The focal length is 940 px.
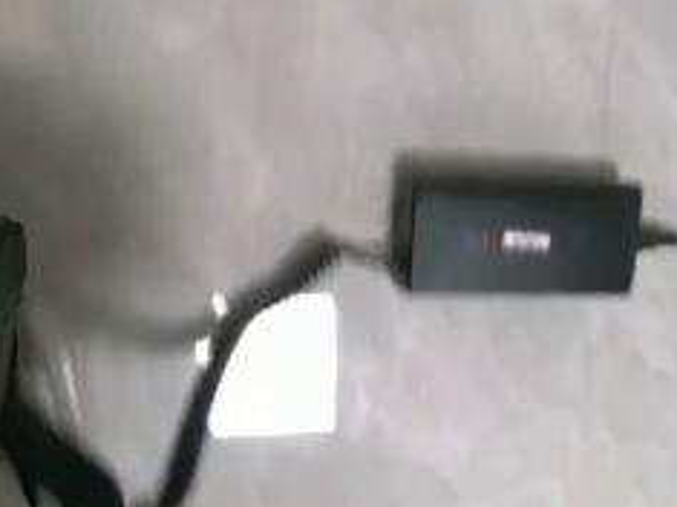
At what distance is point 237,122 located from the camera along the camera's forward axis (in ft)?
2.51

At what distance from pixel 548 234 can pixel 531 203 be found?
0.106 ft

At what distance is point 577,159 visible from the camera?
848 mm

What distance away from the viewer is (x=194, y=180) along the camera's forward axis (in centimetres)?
76.8

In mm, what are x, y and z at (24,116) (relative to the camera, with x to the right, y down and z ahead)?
(-244, -106, 725)

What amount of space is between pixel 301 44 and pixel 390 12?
8.0 cm

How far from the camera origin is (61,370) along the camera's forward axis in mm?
782

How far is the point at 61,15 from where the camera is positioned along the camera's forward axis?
71.5 cm

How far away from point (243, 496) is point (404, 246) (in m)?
0.28

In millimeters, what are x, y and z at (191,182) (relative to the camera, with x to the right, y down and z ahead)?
(-120, -58, 767)

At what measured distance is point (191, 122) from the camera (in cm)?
75.6

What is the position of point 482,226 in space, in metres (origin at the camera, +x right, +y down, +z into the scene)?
(0.118, -0.023, 0.784)

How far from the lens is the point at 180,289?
2.582 feet

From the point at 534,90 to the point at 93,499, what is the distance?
49.8 centimetres

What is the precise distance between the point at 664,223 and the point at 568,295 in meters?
0.14

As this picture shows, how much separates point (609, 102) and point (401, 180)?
7.95 inches

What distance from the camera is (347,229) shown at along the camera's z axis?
80.8 cm

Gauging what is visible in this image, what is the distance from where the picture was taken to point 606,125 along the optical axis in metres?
0.85
